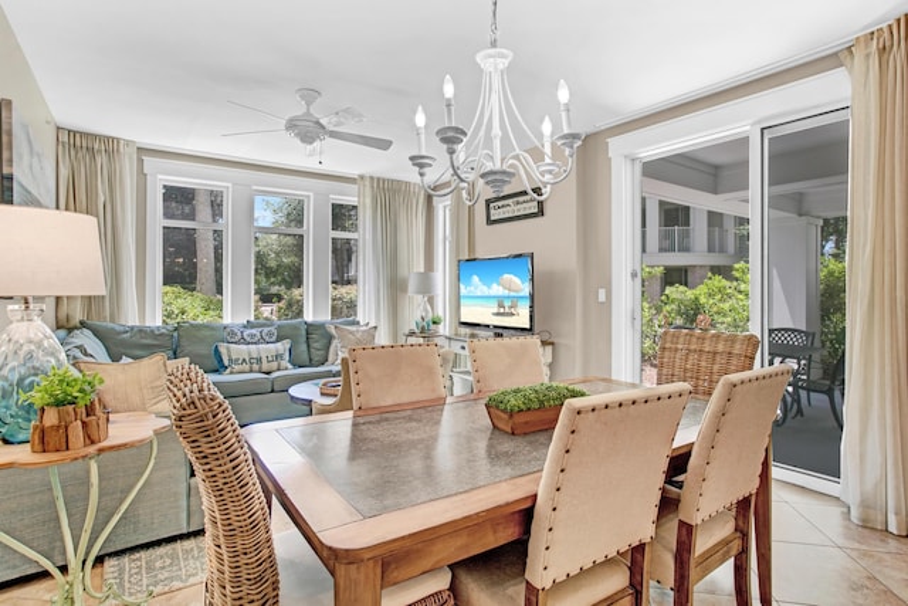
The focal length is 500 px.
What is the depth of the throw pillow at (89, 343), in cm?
347.7
